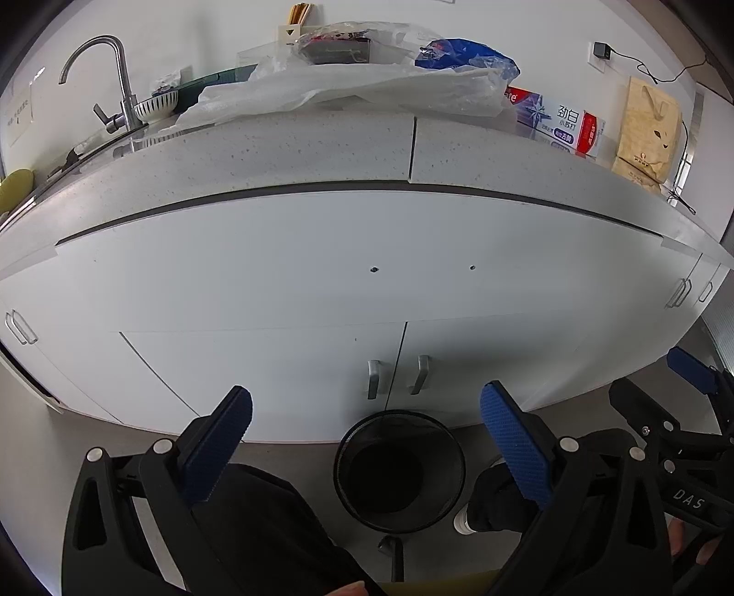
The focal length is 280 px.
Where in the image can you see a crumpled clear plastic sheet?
(348, 93)

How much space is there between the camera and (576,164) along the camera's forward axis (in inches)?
6.37

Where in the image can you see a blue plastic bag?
(467,57)

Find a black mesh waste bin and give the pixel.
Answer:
(399, 470)

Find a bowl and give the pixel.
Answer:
[155,106]

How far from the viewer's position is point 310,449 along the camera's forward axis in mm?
711

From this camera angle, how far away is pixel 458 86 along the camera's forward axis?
15.1 centimetres

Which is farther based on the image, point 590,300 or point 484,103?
point 590,300

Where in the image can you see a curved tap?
(123, 77)

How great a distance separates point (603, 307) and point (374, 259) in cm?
41.3

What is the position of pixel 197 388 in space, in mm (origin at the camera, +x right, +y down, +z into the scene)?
(-291, 144, 410)

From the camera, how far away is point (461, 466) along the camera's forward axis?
1.524ft

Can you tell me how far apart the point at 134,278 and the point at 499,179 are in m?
0.34

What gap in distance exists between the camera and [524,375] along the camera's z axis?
51.2 centimetres

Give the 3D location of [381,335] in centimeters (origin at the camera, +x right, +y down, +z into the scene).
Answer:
(1.9, 3.7, 33.9)

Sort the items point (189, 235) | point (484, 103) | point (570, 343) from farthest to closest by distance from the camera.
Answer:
point (570, 343) → point (189, 235) → point (484, 103)

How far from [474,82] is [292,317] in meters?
0.27

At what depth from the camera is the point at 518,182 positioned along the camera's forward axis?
17.9 centimetres

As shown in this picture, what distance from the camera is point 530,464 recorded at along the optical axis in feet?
0.21

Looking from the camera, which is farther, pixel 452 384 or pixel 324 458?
pixel 324 458

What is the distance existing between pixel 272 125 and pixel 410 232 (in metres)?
0.13

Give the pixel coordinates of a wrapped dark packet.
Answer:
(334, 44)

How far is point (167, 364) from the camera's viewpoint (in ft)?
1.14
